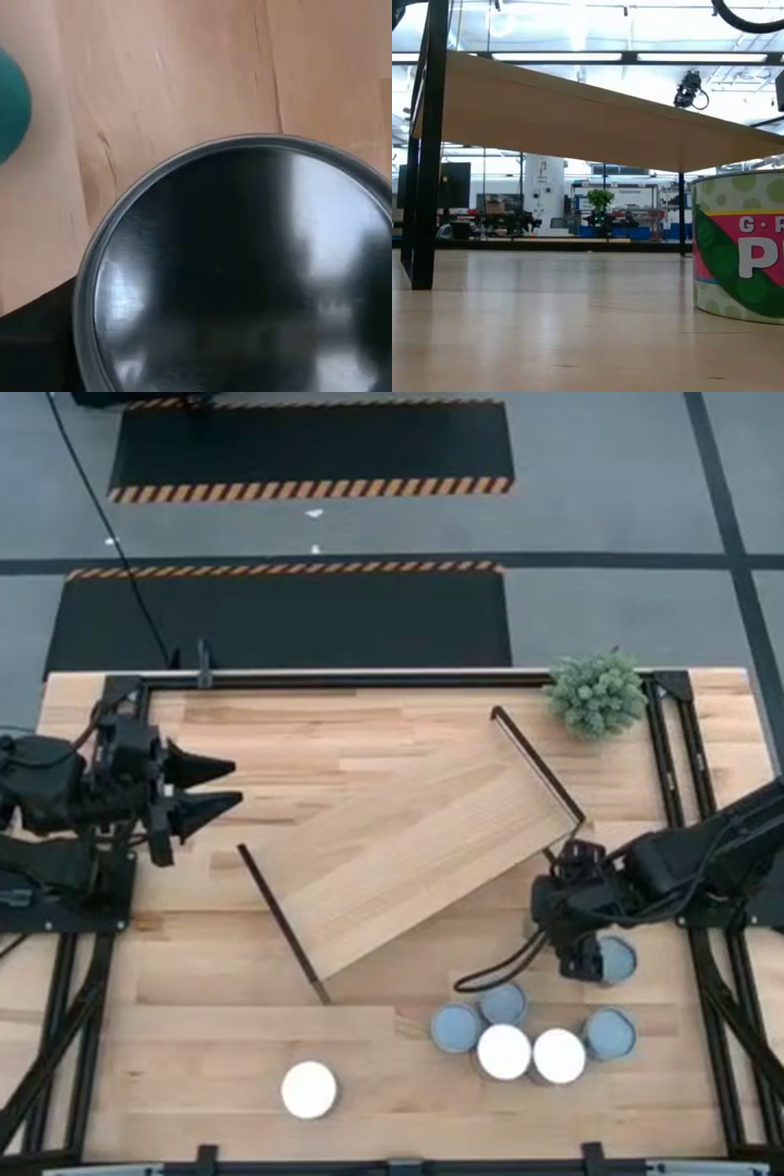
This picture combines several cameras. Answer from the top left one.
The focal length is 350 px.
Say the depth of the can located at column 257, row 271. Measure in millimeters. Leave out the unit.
64

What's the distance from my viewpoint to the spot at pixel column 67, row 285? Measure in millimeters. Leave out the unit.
78

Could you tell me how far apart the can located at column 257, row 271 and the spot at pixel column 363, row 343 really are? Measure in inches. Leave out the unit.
0.9

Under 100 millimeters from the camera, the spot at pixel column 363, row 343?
yes

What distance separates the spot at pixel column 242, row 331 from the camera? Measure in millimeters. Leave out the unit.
63

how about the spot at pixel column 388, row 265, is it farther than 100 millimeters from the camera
no

